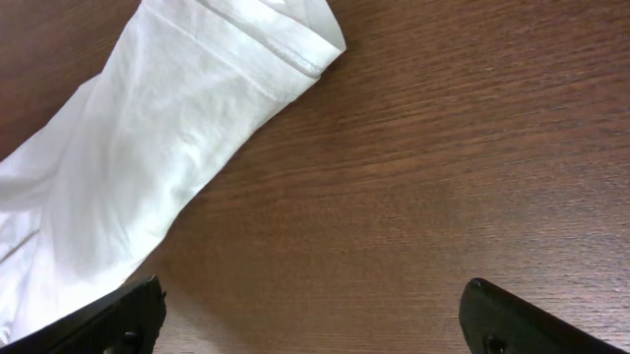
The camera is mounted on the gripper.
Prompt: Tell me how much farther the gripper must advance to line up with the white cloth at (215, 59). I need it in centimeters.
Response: 13.1 centimeters.

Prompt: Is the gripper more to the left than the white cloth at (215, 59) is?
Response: No.

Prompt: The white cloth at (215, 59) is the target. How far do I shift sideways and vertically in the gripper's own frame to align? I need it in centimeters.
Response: Left: 5.9 centimeters, up: 5.5 centimeters.

